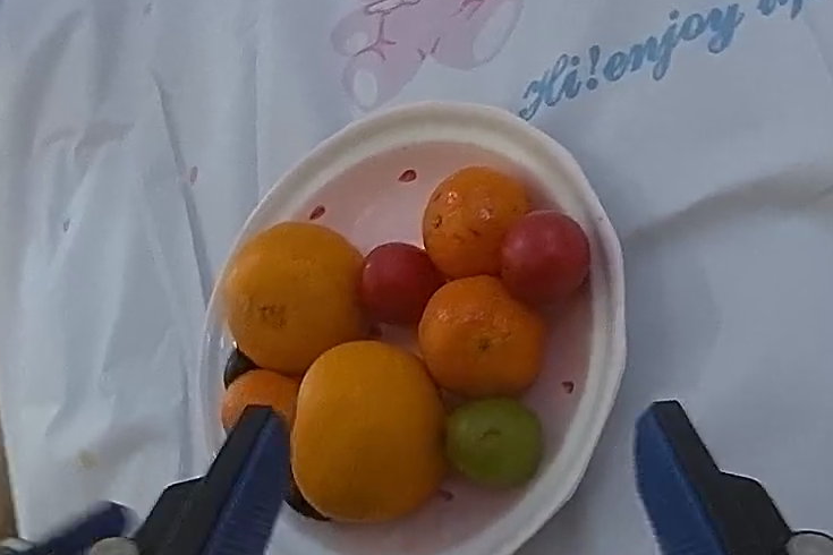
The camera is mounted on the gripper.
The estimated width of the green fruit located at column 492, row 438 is 3.1 cm.
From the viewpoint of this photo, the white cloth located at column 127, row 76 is 44.9 cm away.
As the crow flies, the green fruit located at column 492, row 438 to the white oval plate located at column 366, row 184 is 14.0 cm.
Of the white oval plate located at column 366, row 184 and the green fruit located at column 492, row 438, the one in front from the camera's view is the green fruit.
